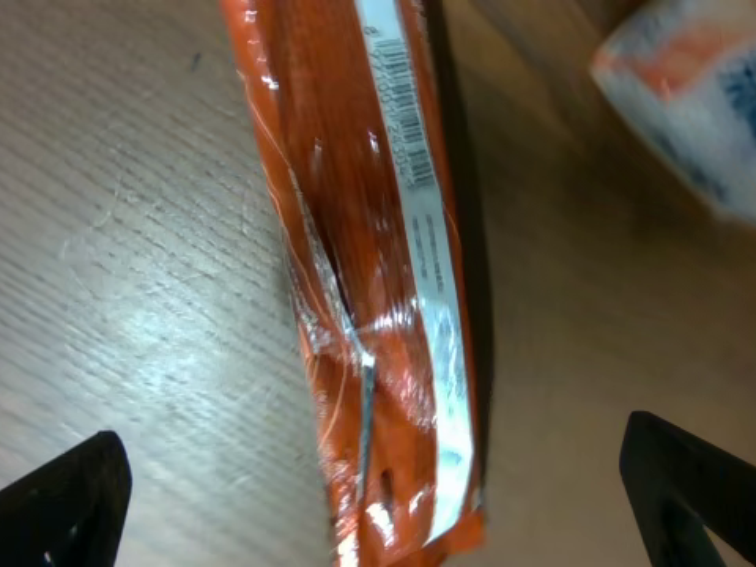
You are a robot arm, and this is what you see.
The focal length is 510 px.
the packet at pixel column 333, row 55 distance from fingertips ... 9 centimeters.
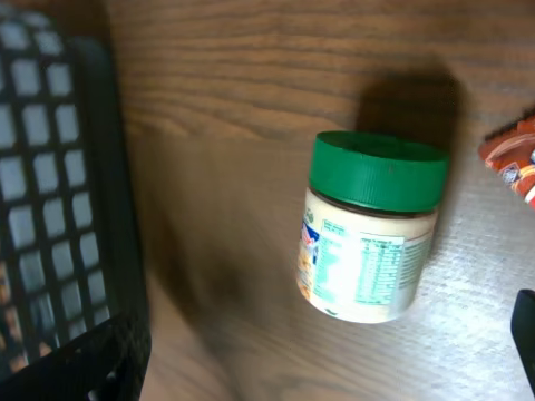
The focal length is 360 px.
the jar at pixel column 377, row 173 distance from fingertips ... 7 centimeters.
